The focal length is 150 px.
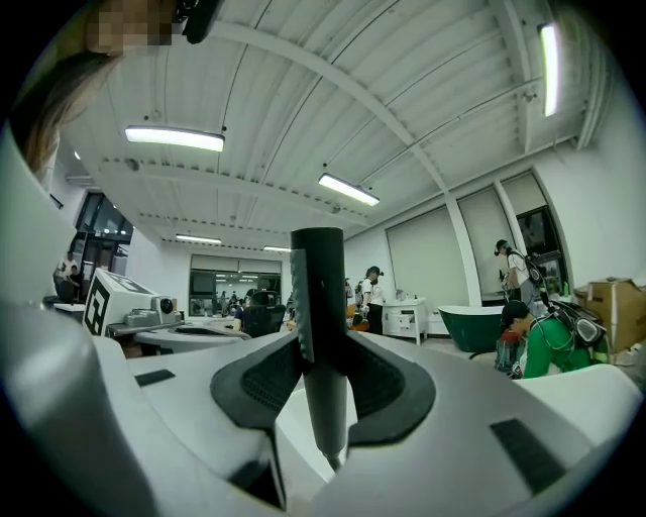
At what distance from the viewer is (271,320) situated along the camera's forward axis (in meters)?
1.536

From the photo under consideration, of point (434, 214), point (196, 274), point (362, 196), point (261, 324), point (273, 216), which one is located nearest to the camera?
point (261, 324)

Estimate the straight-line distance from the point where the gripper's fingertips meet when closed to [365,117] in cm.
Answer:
214.6

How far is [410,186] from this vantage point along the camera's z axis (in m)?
2.606

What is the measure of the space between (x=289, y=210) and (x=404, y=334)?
3504 mm

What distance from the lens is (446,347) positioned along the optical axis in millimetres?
1885

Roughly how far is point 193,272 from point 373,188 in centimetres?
585.0

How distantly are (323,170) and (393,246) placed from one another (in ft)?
8.077

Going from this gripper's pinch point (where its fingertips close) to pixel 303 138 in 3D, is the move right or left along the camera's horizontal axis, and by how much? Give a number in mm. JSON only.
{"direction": "left", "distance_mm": 267}

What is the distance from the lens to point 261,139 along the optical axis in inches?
61.06

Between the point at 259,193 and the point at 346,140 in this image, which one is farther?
the point at 259,193

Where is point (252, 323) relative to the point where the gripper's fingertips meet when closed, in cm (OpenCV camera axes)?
(-72.6, 61.6, 128.9)

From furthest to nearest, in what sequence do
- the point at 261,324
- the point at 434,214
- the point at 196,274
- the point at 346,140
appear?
the point at 196,274 > the point at 434,214 > the point at 346,140 > the point at 261,324

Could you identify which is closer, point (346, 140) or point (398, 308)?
point (346, 140)

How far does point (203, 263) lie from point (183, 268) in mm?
750

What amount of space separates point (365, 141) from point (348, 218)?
1793mm

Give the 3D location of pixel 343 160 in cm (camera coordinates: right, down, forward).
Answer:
(27.4, -144.1, 201.4)

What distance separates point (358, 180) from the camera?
8.086ft

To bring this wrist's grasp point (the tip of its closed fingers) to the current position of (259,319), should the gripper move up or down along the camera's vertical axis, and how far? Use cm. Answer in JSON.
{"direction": "down", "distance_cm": 58.2}

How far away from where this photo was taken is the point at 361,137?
5.395 ft

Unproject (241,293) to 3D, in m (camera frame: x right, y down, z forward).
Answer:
(-2.818, 1.203, 4.718)

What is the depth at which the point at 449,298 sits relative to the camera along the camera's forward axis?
2.427 metres

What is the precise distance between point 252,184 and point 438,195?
11.770ft

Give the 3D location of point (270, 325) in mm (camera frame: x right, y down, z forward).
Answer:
(-599, 739, 1527)

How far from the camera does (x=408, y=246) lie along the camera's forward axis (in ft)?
10.695

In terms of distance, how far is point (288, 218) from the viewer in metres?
3.644

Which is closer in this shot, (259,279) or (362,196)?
(362,196)
